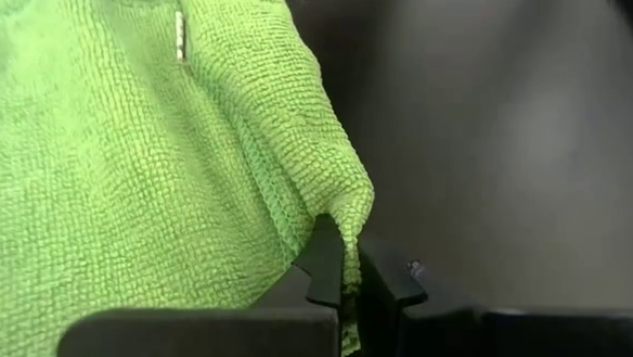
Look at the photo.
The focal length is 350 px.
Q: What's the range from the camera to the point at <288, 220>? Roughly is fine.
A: 11 cm.
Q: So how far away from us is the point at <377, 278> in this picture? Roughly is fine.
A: 7 cm.
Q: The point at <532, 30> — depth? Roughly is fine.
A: 17 cm.
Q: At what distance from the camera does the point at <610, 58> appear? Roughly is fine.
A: 17 cm.
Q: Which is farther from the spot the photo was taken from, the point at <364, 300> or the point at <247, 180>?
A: The point at <247, 180>.
